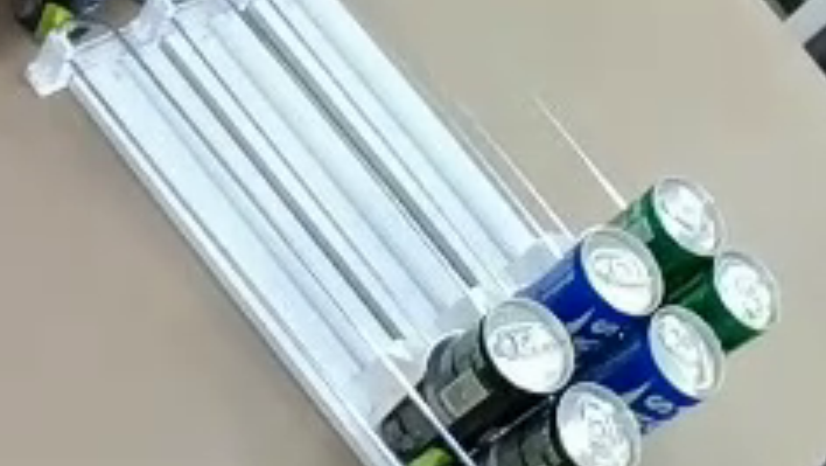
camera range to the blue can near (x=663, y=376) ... 63.0 cm.
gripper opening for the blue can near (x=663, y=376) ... 5.9 cm.
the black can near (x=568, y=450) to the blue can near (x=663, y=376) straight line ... 7.1 cm.
